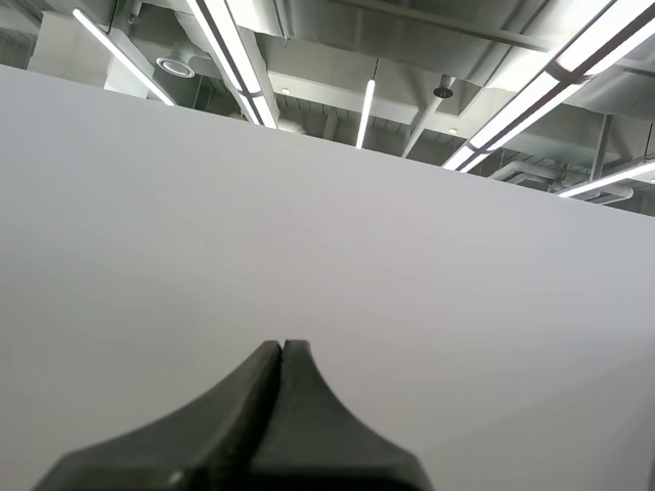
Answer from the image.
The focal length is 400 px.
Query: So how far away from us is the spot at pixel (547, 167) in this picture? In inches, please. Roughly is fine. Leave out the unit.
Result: 177
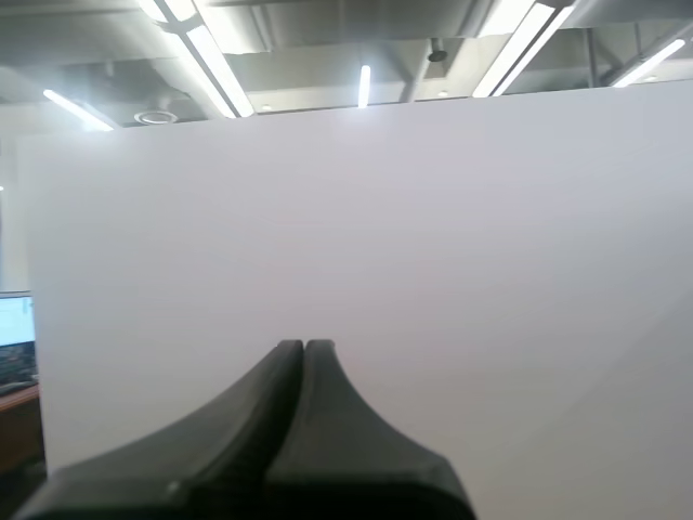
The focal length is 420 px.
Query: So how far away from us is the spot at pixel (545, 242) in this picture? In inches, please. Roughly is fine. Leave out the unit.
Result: 25
